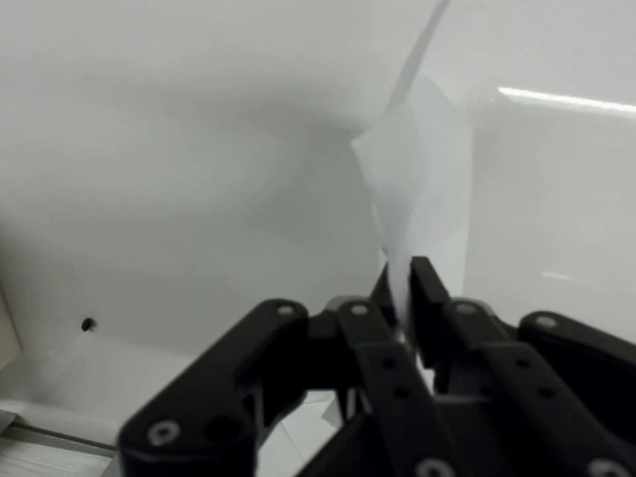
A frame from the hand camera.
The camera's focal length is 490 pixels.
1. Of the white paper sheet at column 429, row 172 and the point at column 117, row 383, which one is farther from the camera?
The point at column 117, row 383
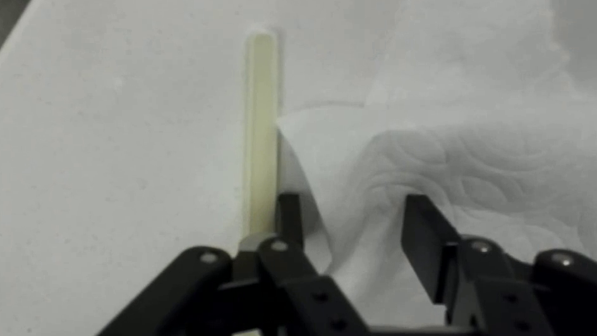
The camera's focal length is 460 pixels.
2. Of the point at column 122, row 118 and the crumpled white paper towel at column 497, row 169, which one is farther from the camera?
The crumpled white paper towel at column 497, row 169
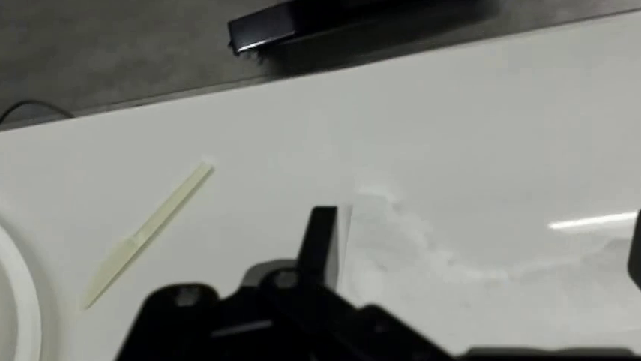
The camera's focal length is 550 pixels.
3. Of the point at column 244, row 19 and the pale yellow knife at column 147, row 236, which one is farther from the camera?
The point at column 244, row 19
